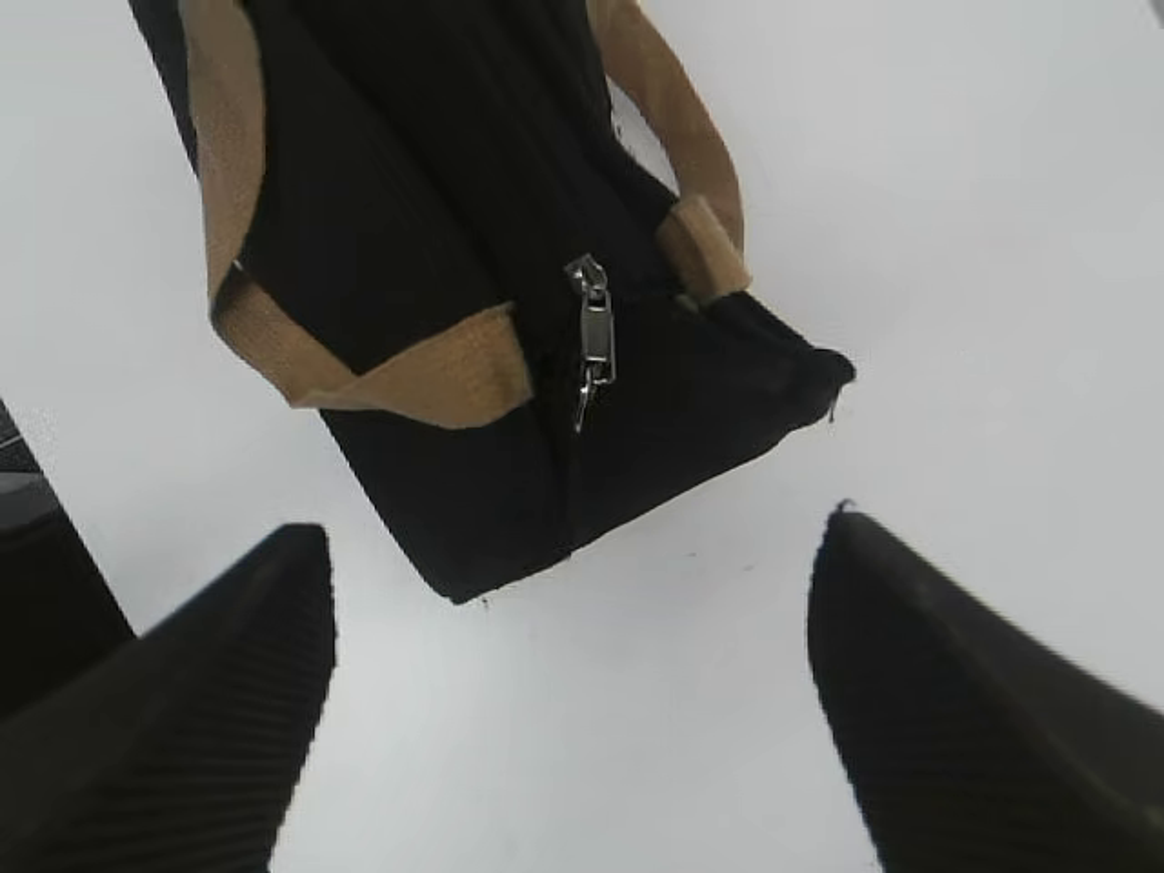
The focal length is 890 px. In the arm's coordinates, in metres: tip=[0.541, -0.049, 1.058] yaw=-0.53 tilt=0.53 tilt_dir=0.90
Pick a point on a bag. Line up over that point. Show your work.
Bag: at (402, 219)
Where the gripper would land: (514, 518)
Error right in the picture ≈ -0.035 m
Error up in the picture ≈ 0.087 m
Picture right, in the arm's axes = (cos(yaw), sin(yaw)) = (cos(-0.53), sin(-0.53)) = (0.863, -0.506)
Picture up, in the arm's axes = (-sin(yaw), cos(yaw)) = (0.506, 0.863)
Move = error right × picture right + error up × picture up = -0.035 × (0.863, -0.506) + 0.087 × (0.506, 0.863) = (0.014, 0.093) m
Target = tip + move = (0.541, -0.049) + (0.014, 0.093) = (0.555, 0.044) m
Length of the move = √(0.014² + 0.093²) = 0.094 m
Lined up before the move (within 0.02 m)? 0.094 ≥ 0.02, so no
